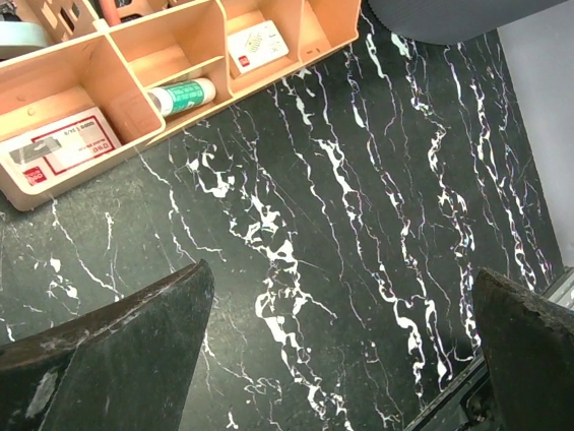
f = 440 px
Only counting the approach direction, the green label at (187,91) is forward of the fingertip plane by 185 mm.
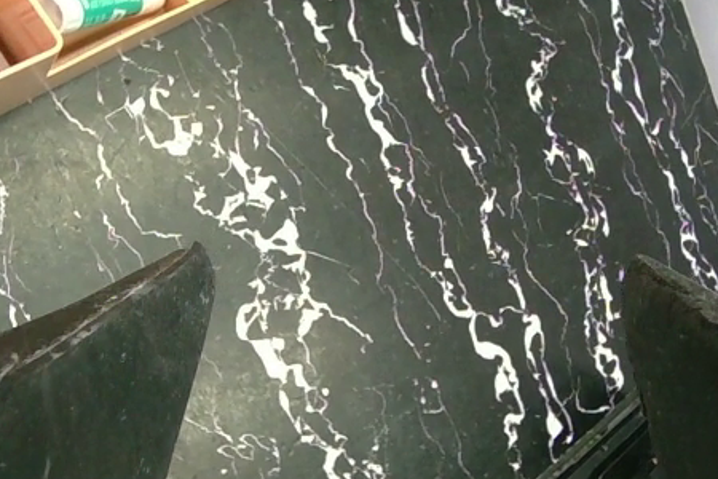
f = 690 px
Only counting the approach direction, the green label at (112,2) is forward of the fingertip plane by 189 mm.
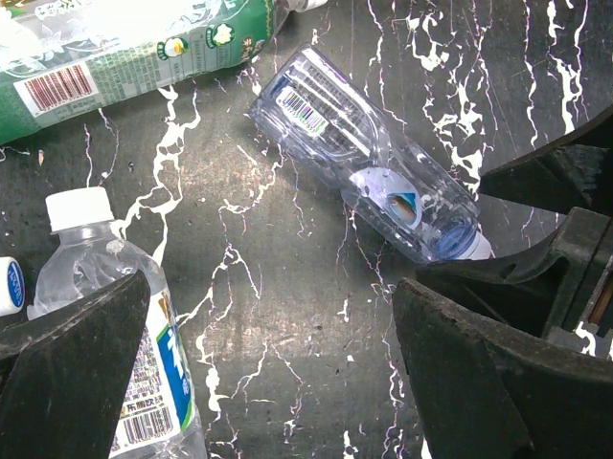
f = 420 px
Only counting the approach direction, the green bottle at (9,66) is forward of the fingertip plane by 93 mm.
